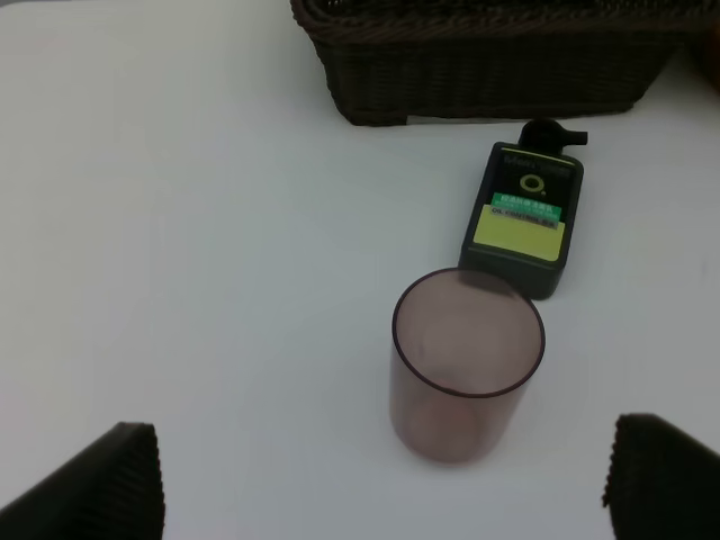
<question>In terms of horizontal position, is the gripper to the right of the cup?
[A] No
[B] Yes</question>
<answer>A</answer>
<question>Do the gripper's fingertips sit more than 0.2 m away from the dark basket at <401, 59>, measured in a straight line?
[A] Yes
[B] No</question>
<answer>A</answer>
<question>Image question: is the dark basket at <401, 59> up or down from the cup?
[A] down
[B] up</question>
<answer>B</answer>
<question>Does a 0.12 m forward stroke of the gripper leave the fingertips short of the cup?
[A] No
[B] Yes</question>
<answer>B</answer>
